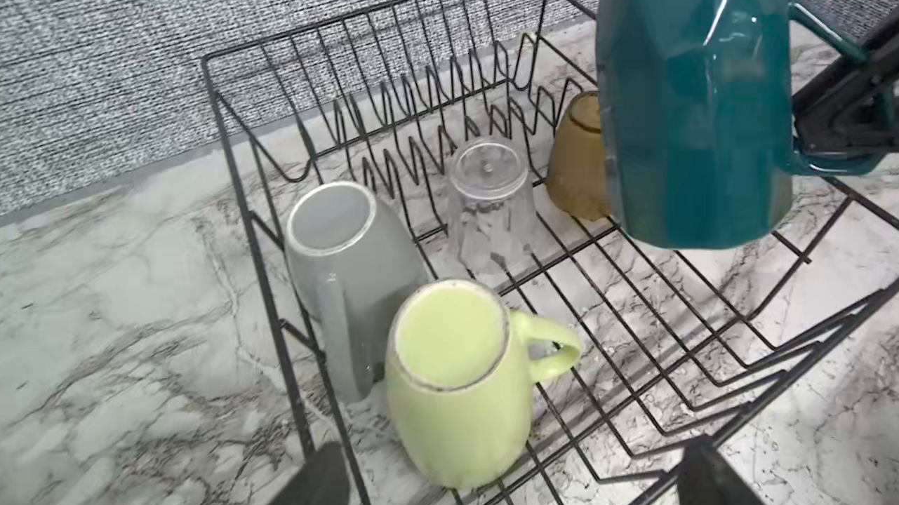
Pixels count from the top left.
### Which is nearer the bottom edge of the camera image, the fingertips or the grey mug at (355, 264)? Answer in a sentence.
The fingertips are closer to the bottom edge than the grey mug at (355, 264).

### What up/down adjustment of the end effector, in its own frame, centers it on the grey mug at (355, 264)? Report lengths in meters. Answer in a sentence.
The gripper's vertical error to the grey mug at (355, 264), expressed in its own frame, is 0.065 m down.

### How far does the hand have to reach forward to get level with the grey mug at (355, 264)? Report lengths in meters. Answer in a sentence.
The remaining forward travel before the fingers are even with the grey mug at (355, 264) is 0.160 m.

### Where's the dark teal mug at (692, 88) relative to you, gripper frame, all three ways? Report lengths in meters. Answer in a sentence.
The hand-frame displacement from the fingertips to the dark teal mug at (692, 88) is 0.066 m to the right, 0.045 m up and 0.101 m forward.

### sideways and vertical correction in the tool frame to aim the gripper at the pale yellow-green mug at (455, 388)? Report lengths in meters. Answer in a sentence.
In the gripper's own frame, pointing the fingers straight at the pale yellow-green mug at (455, 388) calls for a shift of 0.021 m to the left and 0.077 m down.

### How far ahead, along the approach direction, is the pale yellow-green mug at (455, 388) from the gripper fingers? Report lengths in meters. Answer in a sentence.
For the fingertips to be even with the pale yellow-green mug at (455, 388), the arm must advance 0.088 m.

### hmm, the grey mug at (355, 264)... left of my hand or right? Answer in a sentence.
Compared with the jaws, the grey mug at (355, 264) is off to the left.

